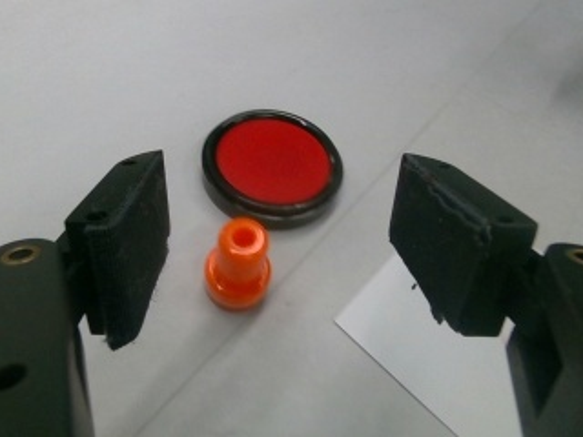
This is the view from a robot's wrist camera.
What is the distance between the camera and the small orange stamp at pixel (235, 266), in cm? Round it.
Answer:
14 cm
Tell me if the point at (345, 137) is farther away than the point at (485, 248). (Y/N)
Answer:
Y
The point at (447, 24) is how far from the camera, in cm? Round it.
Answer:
33 cm
